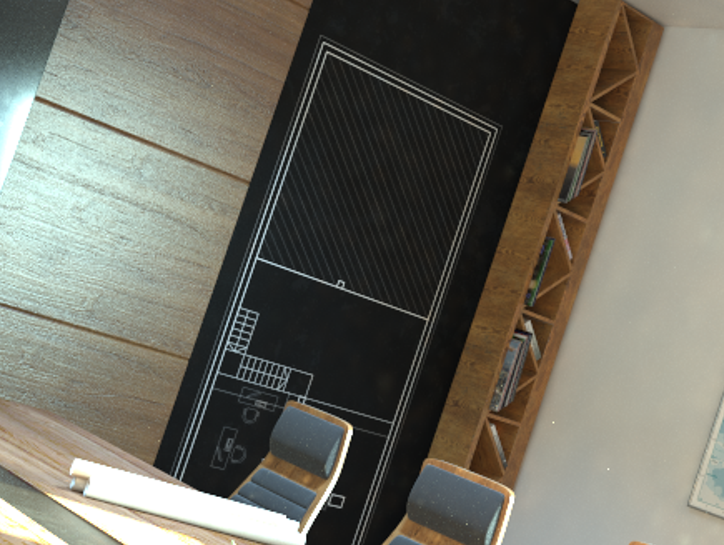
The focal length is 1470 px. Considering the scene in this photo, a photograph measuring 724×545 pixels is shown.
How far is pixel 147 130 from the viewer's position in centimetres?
717

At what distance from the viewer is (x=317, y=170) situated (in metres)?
7.88

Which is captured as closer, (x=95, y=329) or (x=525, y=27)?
(x=95, y=329)

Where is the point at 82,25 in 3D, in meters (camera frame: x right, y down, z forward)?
(-1.26, -1.12, 6.90)

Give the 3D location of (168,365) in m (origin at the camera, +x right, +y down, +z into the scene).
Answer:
(-0.95, 0.46, 7.44)

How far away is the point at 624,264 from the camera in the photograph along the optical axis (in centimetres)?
827

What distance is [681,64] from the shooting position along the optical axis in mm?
8381

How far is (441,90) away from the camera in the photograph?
828 cm

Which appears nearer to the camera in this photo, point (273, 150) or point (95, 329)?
point (95, 329)

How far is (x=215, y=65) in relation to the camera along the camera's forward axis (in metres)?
7.32

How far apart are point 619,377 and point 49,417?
147 inches

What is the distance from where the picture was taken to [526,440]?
8.41m

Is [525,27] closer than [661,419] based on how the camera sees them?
No

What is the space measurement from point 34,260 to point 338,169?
1.78m

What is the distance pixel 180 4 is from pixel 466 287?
2466 millimetres

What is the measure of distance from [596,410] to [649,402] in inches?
14.9

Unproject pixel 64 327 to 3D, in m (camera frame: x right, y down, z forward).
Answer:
(-1.39, 0.26, 7.08)

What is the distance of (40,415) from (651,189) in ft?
13.8

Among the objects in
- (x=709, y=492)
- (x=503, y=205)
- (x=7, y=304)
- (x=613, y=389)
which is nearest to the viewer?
(x=7, y=304)

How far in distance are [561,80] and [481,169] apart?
0.68 m

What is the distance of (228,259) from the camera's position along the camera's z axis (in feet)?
25.1

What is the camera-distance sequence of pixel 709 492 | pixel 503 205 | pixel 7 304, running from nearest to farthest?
pixel 7 304 → pixel 709 492 → pixel 503 205

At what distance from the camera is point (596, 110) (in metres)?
8.35
